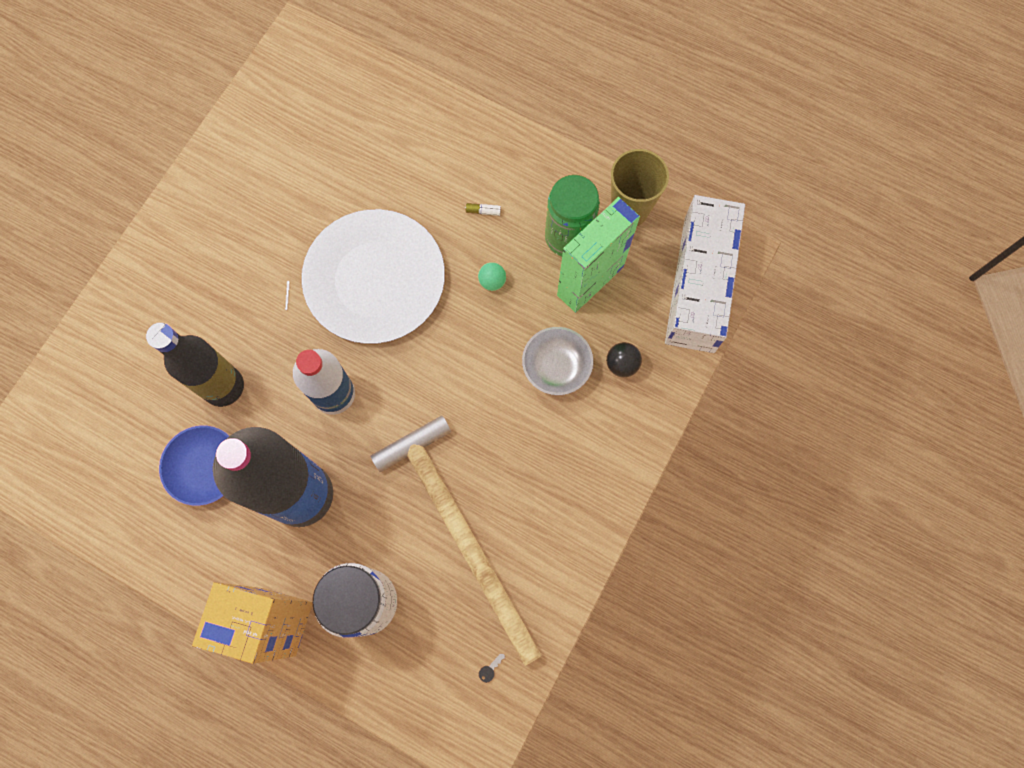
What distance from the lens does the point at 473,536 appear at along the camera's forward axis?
1182 mm

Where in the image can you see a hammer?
(458, 527)

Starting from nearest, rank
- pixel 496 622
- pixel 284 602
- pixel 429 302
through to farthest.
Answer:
pixel 284 602, pixel 496 622, pixel 429 302

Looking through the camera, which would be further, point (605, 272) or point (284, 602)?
point (605, 272)

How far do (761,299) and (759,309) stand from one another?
0.024 m

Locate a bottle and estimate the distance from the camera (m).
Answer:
[272, 477], 0.964 m

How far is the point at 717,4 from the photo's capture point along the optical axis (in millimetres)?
2194

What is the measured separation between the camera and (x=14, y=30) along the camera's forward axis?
7.130 feet

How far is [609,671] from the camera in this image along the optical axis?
1.804m

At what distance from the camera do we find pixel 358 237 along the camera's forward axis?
1.299 m

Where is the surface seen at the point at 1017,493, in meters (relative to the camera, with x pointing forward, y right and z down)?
(1.895, 1.062, 0.230)

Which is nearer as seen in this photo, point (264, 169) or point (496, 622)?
point (496, 622)

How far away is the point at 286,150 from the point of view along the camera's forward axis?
1.343m

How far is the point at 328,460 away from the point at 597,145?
1.181m

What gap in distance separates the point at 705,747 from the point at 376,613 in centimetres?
101.1

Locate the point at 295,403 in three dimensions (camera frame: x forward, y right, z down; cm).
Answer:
(124.5, -29.9, 2.7)

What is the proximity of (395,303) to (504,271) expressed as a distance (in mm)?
161

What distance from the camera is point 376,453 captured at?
1.205 meters

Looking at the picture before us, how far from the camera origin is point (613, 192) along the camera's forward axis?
1.232 metres
